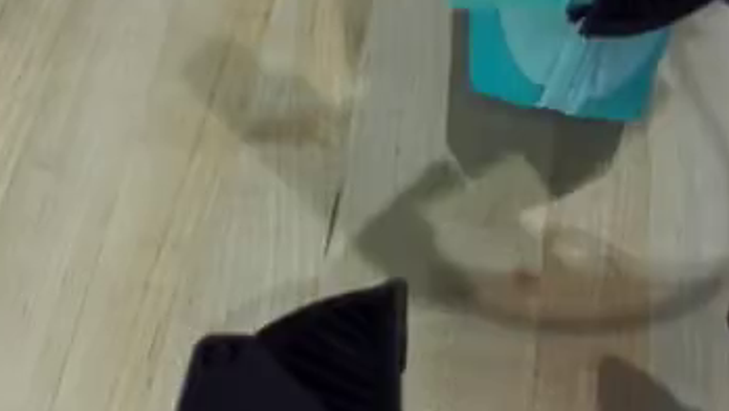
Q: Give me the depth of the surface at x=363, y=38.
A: 367 mm, roughly.
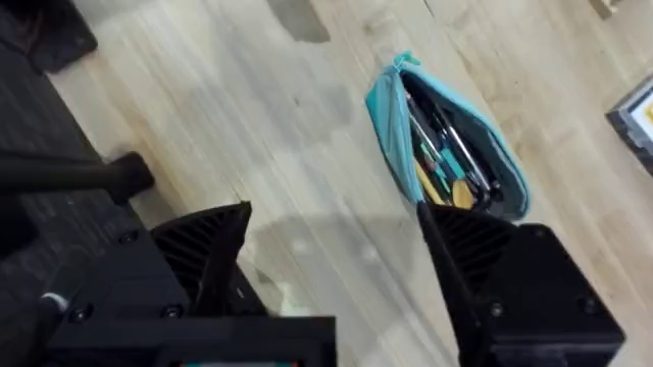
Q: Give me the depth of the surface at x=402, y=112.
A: 392 mm, roughly.
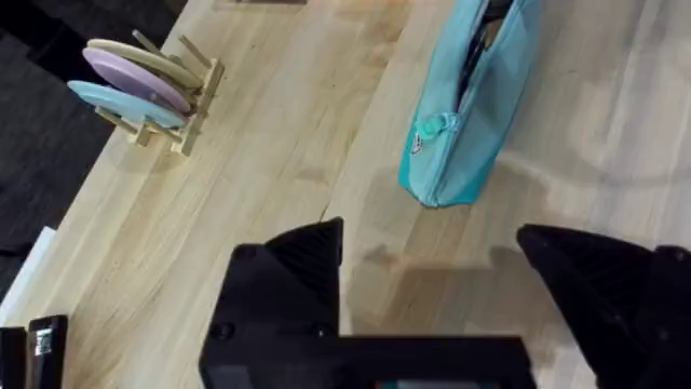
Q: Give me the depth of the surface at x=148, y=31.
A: 1855 mm, roughly.
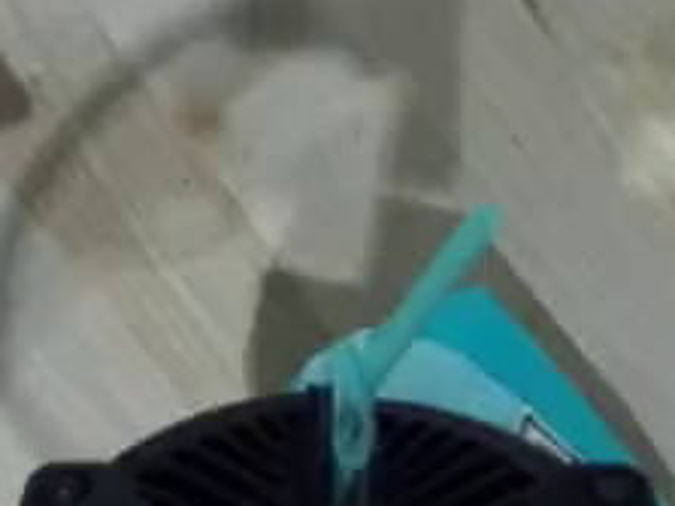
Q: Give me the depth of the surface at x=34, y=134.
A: 290 mm, roughly.
